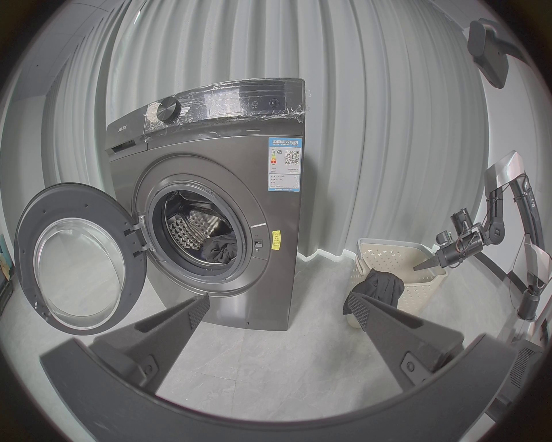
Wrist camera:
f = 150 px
Camera-to-point at (174, 310) range (cm)? Reply in plain English.
Answer: The depth at the point at (174, 310) is 6.6 centimeters.
distance from camera to the point at (395, 112) (cm)? Reply in plain English.
Answer: Seen from the camera, the point at (395, 112) lies at a depth of 63.7 centimeters.
Identify the one closer to the camera: the point at (286, 304) or the point at (330, 225). Reply in plain English.
Answer: For the point at (286, 304) versus the point at (330, 225), closer to the camera is the point at (286, 304).
camera to the point at (352, 242) distance pls
Measure in cm. Reply in plain English.
Answer: The point at (352, 242) lies at roughly 104.1 centimeters from the camera.
